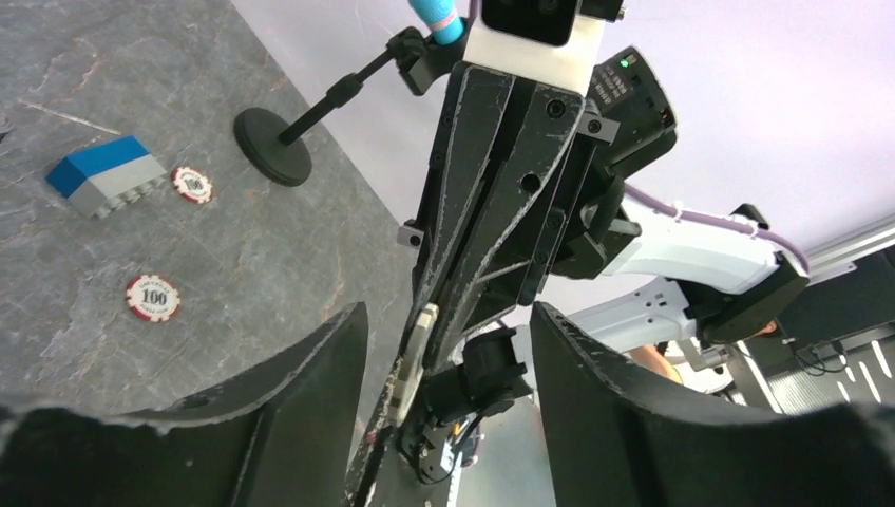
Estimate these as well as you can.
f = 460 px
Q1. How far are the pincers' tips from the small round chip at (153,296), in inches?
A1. 12.5

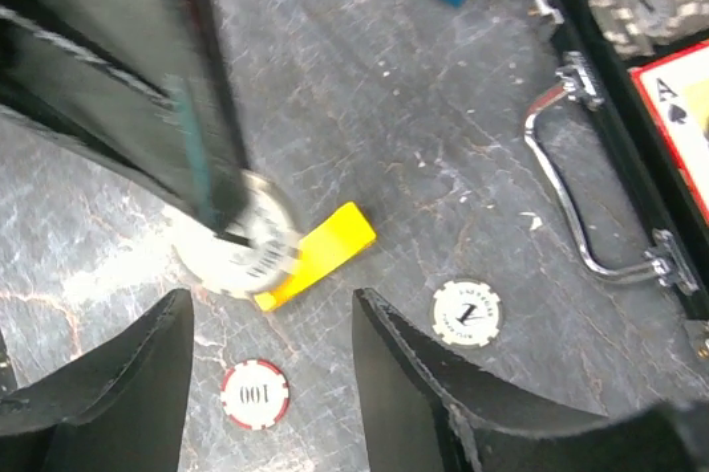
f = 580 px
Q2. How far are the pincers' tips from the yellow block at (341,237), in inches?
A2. 7.1

